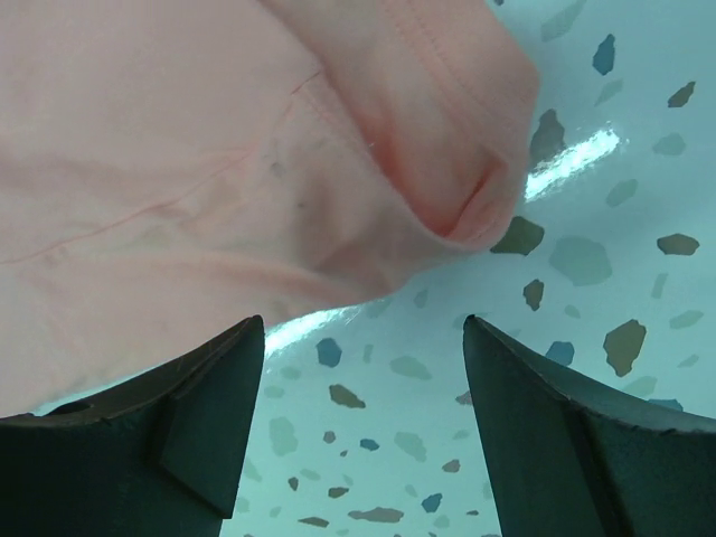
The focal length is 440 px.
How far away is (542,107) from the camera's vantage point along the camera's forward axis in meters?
0.148

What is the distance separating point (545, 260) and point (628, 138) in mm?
50

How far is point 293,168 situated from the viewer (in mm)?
163

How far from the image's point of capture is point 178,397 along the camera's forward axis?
3.23 inches

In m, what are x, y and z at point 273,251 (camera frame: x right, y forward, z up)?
(-0.038, 0.178, 0.010)

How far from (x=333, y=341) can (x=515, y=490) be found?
114 mm

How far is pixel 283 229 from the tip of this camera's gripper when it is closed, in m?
0.053

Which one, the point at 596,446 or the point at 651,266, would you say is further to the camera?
the point at 651,266

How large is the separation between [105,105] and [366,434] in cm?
18.6

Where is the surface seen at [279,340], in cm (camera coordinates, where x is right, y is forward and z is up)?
(-4.1, 20.6, -3.0)

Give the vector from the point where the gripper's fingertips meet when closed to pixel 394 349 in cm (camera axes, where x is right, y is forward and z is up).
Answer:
(1.4, 4.8, -1.5)

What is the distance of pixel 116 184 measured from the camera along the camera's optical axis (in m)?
0.181

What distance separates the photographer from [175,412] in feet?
0.264

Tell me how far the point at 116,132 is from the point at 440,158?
0.130 metres

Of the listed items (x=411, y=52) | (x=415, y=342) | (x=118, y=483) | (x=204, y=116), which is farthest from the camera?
(x=415, y=342)

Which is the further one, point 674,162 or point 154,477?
point 674,162

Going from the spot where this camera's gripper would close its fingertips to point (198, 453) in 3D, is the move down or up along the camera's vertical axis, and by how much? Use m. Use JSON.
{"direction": "down", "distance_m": 0.019}

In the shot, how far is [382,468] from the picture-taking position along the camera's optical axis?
22.8cm

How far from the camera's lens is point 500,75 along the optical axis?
0.473 feet

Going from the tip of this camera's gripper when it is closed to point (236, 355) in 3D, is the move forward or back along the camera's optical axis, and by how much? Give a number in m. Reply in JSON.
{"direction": "back", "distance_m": 0.032}

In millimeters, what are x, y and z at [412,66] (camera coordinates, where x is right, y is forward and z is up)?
(15, 149, 71)

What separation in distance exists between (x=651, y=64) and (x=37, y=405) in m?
0.329

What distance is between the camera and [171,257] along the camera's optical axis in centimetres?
18.9

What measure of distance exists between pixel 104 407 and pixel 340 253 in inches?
4.32

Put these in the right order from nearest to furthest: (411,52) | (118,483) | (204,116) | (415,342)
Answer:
(118,483) < (411,52) < (204,116) < (415,342)

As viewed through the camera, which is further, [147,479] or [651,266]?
[651,266]

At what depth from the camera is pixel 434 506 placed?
23.3 centimetres
